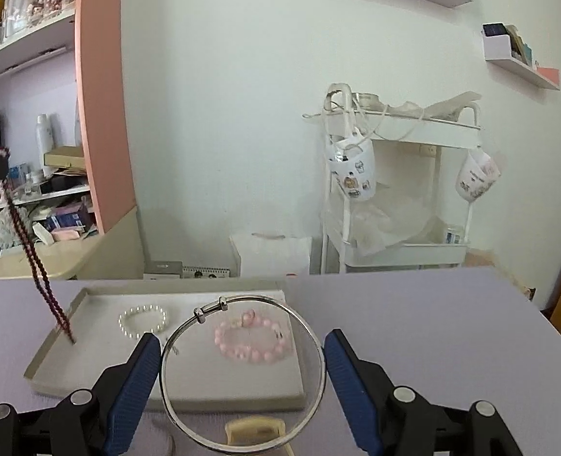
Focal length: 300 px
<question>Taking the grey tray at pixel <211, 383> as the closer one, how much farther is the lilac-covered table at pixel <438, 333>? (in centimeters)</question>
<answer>7.3</answer>
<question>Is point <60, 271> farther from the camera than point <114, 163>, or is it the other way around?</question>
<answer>point <114, 163></answer>
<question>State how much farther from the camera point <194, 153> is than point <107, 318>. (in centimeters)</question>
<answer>50.6</answer>
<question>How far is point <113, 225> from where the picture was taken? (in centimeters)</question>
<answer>69.7</answer>
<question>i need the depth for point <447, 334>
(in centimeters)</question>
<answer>33.3</answer>
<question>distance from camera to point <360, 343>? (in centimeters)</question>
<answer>32.5</answer>
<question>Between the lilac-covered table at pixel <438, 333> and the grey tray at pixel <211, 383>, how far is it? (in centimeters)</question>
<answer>28.7</answer>
